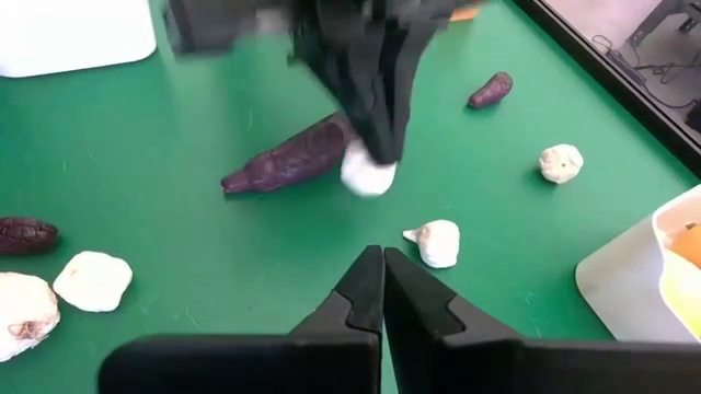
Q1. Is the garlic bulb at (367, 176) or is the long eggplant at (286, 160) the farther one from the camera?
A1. I think the long eggplant.

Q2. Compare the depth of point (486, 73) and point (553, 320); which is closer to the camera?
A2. Point (553, 320), by the look of it.

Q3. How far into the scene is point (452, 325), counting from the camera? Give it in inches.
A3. The camera is 2.4 inches from point (452, 325).

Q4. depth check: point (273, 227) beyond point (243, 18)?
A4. Yes.

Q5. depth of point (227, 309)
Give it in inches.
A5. Looks like 8.7 inches.

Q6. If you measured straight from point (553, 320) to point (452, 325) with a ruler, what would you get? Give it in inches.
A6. Straight line: 9.5 inches.

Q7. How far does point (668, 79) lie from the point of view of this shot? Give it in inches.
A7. Approximately 80.9 inches.

